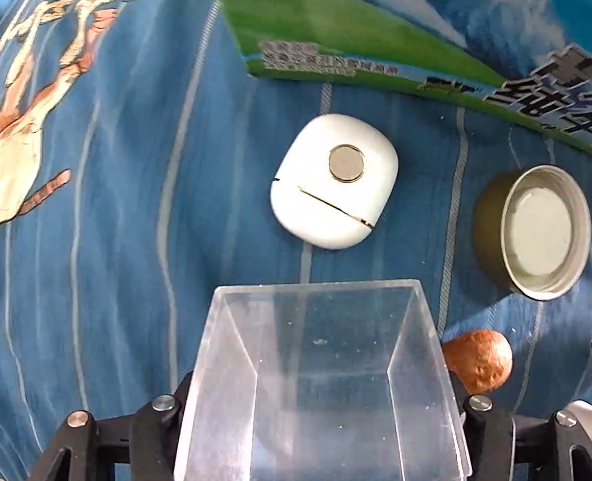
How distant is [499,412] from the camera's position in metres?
0.064

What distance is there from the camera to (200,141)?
0.406 ft

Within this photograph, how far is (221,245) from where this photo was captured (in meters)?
0.124

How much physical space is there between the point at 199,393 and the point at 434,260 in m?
0.104

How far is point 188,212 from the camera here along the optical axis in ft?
0.408

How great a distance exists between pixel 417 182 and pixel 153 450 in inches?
5.15

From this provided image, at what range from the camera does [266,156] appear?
0.123m

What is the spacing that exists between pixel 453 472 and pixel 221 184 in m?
0.123

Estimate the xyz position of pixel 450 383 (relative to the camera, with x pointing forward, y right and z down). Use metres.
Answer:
(0.074, 0.044, 0.040)

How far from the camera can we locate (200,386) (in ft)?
0.265

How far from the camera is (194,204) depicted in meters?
0.124

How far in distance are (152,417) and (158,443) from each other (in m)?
0.011

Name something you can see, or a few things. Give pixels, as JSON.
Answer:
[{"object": "milk carton box", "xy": [419, 13]}, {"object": "white rounded case", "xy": [335, 181]}, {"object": "clear plastic box", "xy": [317, 390]}, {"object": "brown nut", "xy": [480, 360]}, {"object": "gold jar lid", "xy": [536, 232]}]

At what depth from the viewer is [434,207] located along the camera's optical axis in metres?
0.121

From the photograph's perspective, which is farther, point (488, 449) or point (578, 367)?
point (578, 367)

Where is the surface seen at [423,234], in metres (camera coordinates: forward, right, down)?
(0.122, 0.053, -0.003)

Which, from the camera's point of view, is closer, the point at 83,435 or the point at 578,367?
the point at 83,435
